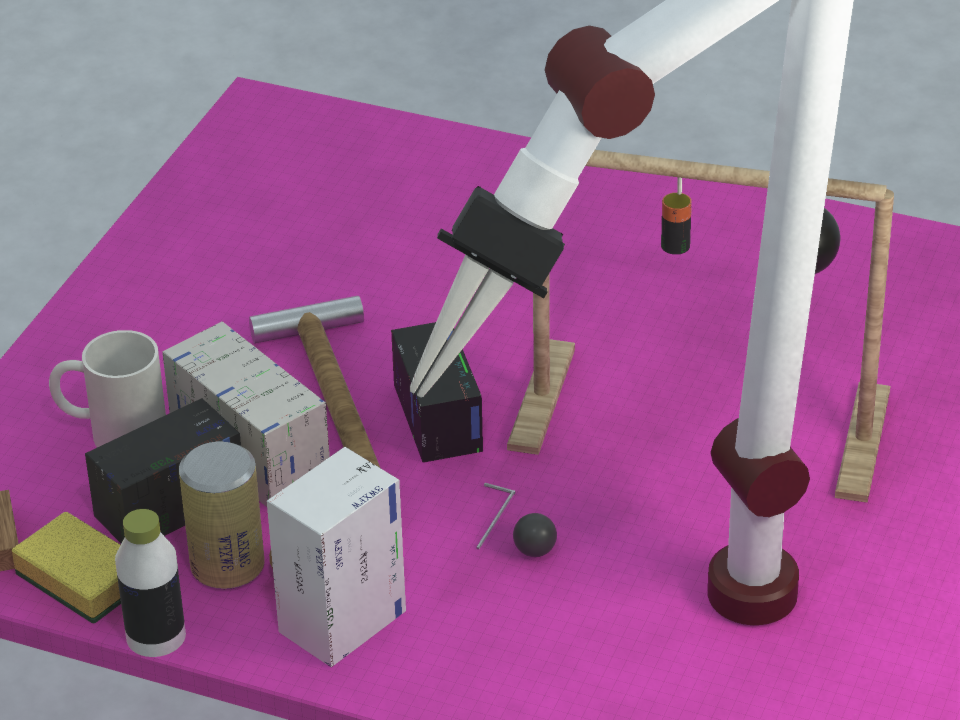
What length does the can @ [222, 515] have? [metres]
0.13
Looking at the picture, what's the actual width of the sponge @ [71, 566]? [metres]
0.07
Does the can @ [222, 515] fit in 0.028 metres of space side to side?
No
